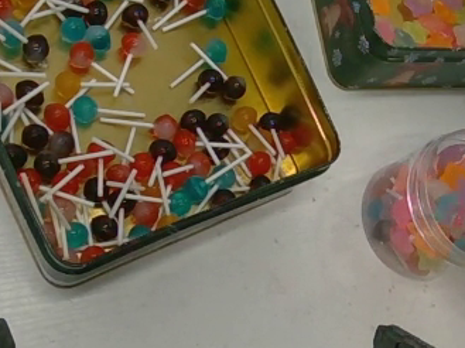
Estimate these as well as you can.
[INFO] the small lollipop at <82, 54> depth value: 33.6 centimeters
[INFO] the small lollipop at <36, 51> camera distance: 32.5 centimeters
